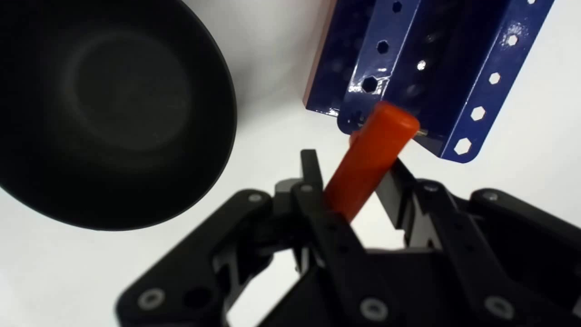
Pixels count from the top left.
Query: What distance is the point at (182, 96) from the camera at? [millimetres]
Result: 296
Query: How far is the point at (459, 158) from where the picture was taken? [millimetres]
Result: 263
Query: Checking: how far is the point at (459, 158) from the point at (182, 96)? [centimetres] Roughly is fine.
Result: 24
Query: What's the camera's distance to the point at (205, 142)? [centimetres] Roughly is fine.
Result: 29
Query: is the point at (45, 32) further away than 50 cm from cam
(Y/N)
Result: N.
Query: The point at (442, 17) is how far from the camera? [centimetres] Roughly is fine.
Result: 28
